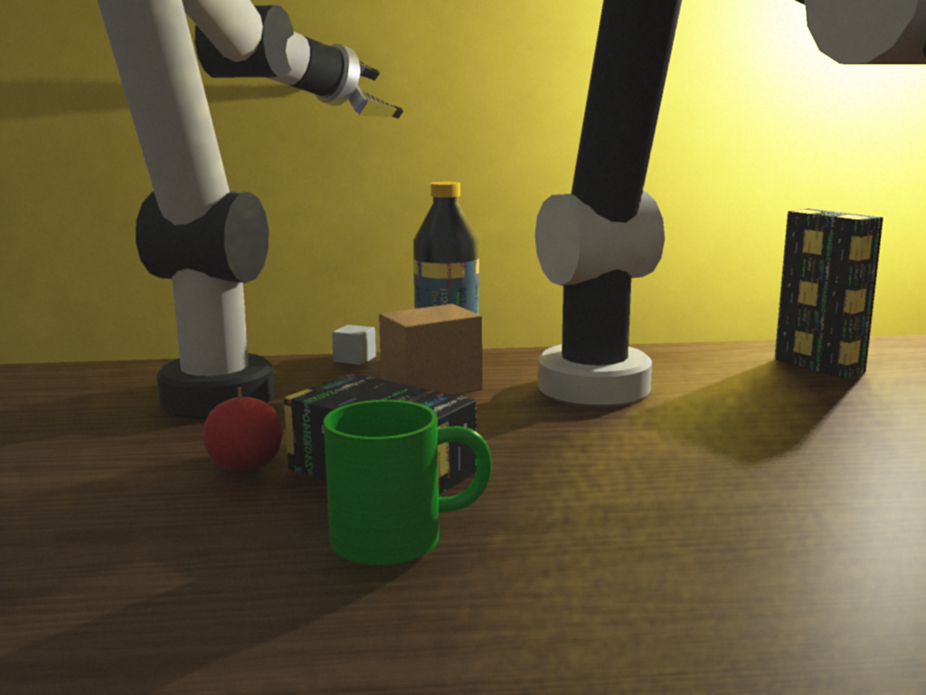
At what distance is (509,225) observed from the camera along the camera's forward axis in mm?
1380

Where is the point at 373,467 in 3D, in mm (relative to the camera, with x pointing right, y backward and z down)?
(-54, -564, 73)

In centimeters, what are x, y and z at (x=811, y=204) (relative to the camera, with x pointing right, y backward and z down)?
(53.1, -141.3, -21.8)

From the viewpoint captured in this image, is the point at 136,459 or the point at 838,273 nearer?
the point at 136,459

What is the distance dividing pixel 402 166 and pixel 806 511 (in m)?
0.854

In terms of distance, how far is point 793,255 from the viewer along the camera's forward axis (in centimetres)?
96.7

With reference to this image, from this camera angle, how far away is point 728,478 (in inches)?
27.79

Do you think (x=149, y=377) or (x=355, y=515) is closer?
(x=355, y=515)

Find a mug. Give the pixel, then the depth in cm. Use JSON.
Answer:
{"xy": [391, 480], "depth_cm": 56.8}

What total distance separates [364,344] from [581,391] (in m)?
0.263

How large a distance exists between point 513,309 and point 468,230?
0.470 m

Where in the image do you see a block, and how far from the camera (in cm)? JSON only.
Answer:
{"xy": [354, 344], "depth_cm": 99.5}

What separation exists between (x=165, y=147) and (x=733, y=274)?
0.941 meters

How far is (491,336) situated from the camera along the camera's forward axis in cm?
142.4

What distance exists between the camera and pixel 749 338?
1.463 metres

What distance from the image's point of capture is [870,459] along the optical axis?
740 millimetres

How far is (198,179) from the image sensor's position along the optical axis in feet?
2.588

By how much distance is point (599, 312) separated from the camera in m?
0.858

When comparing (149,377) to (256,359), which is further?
(149,377)
